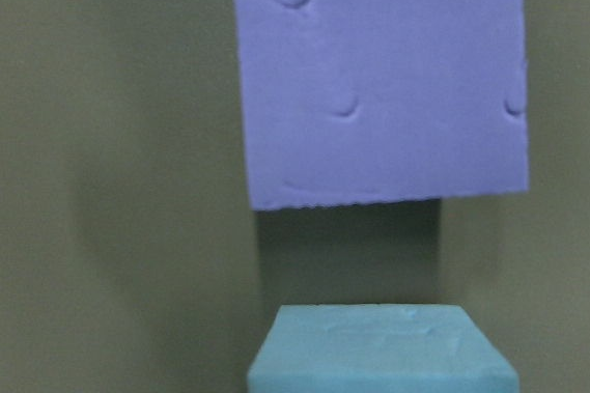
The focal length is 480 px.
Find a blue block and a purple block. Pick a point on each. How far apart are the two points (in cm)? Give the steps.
Blue block: pixel (321, 348), depth ≈ 12.0 cm
Purple block: pixel (381, 20), depth ≈ 10.0 cm
Gap across the image ≈ 7.8 cm
Depth gap = 12.0 - 10.0 = 2.0 cm
Total distance = √(gap across the image² + depth gap²) = √(7.8² + 2.0²) = 8.1 cm
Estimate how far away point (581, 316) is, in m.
0.18
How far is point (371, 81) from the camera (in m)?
0.10
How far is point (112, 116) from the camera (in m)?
0.16
